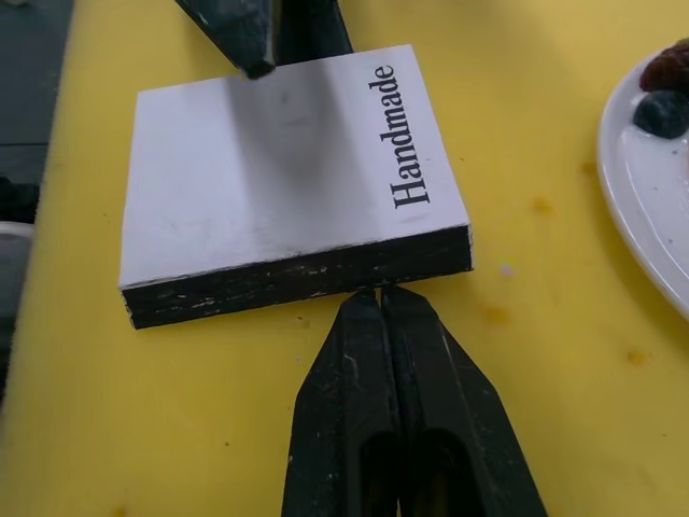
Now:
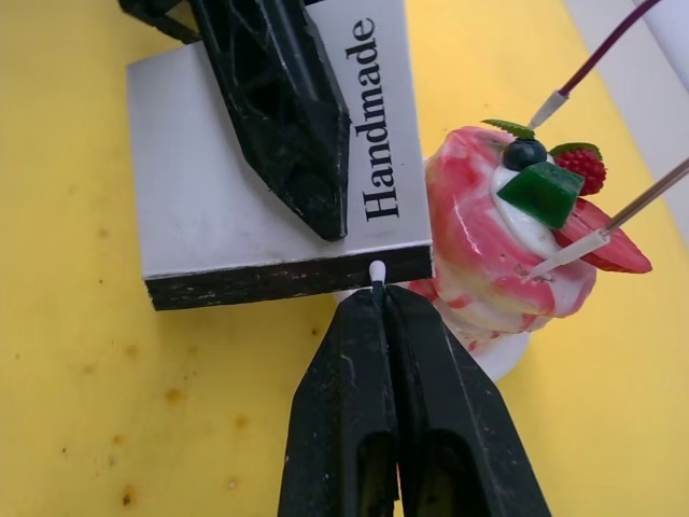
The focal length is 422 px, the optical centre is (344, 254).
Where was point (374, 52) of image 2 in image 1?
moved
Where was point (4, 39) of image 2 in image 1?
[154, 57]
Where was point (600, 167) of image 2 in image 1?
out of view
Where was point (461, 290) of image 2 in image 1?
out of view
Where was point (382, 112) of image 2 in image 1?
moved
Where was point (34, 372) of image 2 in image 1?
[244, 474]
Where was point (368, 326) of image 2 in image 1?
on the gripper
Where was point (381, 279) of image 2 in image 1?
moved
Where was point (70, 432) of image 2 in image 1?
out of view
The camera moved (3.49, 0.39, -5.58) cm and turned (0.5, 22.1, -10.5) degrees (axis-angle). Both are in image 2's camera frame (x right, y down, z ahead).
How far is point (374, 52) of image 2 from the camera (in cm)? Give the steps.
Match in image 1: it moved, so can't triangulate
Depth ~ 10.6 cm
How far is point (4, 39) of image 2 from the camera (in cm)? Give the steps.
Match in image 1: (154, 57)
Lens distortion: small
Without the rotation = (154, 57) rotated by (-0.5, -22.1, 10.5) degrees = (-37, -53)
Parallax in y = -53 - 39 = -92 px
Pixels from centre = -53 - 254 = -307 px
Depth = (focal length * move down - pixels from centre * move ahead) / parallax = (422 * 0.39 - (-307) * (-5.58)) / (-92) = (164.58 - 1713.06) / (-92) = -1548.48 / (-92) = 16.8 cm
